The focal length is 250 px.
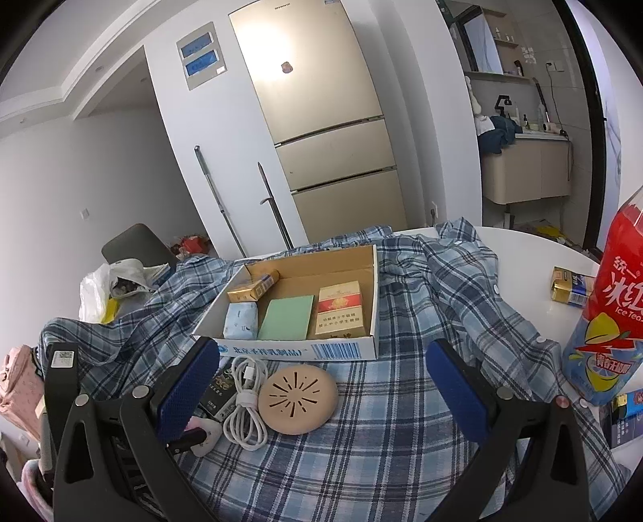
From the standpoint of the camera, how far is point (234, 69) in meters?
1.179

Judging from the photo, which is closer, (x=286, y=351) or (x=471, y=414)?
(x=471, y=414)

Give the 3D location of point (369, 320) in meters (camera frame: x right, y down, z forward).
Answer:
(0.060, 0.064, 0.295)

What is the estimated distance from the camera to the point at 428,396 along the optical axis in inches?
7.40

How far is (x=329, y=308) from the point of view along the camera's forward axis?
0.981 feet

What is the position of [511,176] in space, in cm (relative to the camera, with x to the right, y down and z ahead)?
(106.5, -51.0, 100.1)

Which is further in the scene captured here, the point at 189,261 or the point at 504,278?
the point at 189,261

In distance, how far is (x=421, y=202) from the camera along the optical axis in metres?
1.624

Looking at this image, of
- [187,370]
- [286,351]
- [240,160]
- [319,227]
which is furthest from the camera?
[240,160]

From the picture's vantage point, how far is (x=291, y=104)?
36.21 inches

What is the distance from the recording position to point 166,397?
0.061 metres

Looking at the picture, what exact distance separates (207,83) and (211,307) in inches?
68.40

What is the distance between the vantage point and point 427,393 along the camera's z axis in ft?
0.626

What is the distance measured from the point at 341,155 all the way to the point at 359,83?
14.09 inches

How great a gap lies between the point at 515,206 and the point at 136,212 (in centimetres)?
391.7

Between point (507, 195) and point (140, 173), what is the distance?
3.731 m

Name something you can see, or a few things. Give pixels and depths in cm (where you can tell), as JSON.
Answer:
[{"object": "fridge", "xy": [322, 121], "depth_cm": 95.5}, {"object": "ice tea bottle", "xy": [607, 321]}, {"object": "round tan sponge", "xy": [298, 398], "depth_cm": 21.2}, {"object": "box", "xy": [297, 348], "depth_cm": 25.2}, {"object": "light blue tissue pack", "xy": [240, 319], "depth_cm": 31.6}]

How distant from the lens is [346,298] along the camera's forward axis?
12.06 inches
